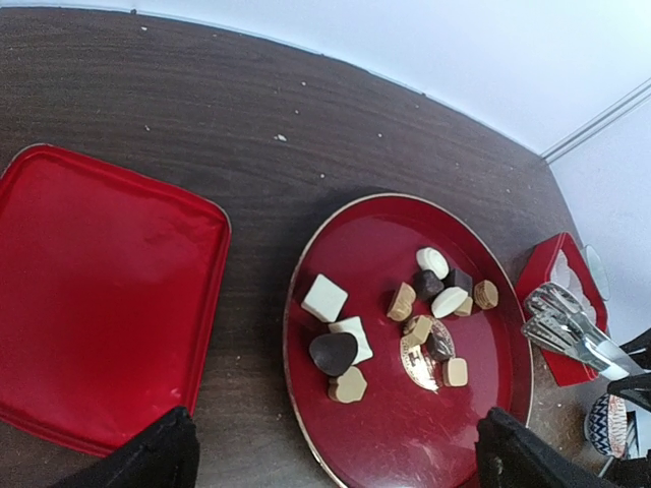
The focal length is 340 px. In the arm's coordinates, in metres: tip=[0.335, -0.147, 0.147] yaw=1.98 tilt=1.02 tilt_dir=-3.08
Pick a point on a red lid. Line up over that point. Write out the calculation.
Red lid: pixel (114, 253)
Spot straight below the gripper: (235, 423)
Error right in the picture ≈ -0.100 m
Error up in the picture ≈ 0.096 m
Picture right, in the arm's axes = (cos(yaw), sin(yaw)) = (cos(1.98), sin(1.98)) = (-0.398, 0.917)
Picture up, in the arm's axes = (-sin(yaw), cos(yaw)) = (-0.917, -0.398)
Move = error right × picture right + error up × picture up = -0.100 × (-0.398, 0.917) + 0.096 × (-0.917, -0.398) = (-0.048, -0.130) m
Goal = tip + move = (0.335, -0.147) + (-0.048, -0.130) = (0.287, -0.277) m
Distance to move = √((-0.048)² + (-0.130)²) = 0.139 m
Lined up already (within 0.02 m)? 0.139 ≥ 0.02, so no
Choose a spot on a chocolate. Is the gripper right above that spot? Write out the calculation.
Chocolate: pixel (333, 351)
Spot straight below the gripper: (235, 423)
Error right in the picture ≈ 0.058 m
Error up in the picture ≈ 0.053 m
Picture right, in the arm's axes = (cos(yaw), sin(yaw)) = (cos(1.98), sin(1.98)) = (-0.398, 0.917)
Picture up, in the arm's axes = (-sin(yaw), cos(yaw)) = (-0.917, -0.398)
Move = error right × picture right + error up × picture up = 0.058 × (-0.398, 0.917) + 0.053 × (-0.917, -0.398) = (-0.072, 0.032) m
Goal = tip + move = (0.335, -0.147) + (-0.072, 0.032) = (0.263, -0.115) m
Distance to move = √((-0.072)² + 0.032²) = 0.079 m
Lined up (within 0.02 m)? 0.079 ≥ 0.02, so no
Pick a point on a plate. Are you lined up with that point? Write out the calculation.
Plate: pixel (410, 434)
Spot straight below the gripper: (235, 423)
Error right in the picture ≈ 0.145 m
Error up in the picture ≈ -0.008 m
Picture right, in the arm's axes = (cos(yaw), sin(yaw)) = (cos(1.98), sin(1.98)) = (-0.398, 0.917)
Picture up, in the arm's axes = (-sin(yaw), cos(yaw)) = (-0.917, -0.398)
Move = error right × picture right + error up × picture up = 0.145 × (-0.398, 0.917) + (-0.008) × (-0.917, -0.398) = (-0.050, 0.136) m
Goal = tip + move = (0.335, -0.147) + (-0.050, 0.136) = (0.285, -0.011) m
Distance to move = √((-0.050)² + 0.136²) = 0.145 m
Lined up (within 0.02 m)? 0.145 ≥ 0.02, so no
